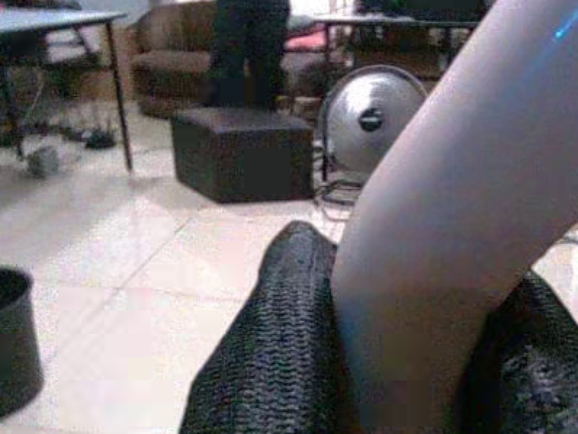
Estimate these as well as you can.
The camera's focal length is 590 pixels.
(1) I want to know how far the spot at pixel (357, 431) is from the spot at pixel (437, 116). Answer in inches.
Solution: 1.7 inches
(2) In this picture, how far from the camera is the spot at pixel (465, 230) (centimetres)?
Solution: 6.1 centimetres
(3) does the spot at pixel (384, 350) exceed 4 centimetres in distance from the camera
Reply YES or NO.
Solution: YES
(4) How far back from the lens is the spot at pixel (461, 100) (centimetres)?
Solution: 6.2 centimetres
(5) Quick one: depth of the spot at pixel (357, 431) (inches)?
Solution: 3.0 inches
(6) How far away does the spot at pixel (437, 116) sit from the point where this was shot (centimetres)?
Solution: 6.4 centimetres
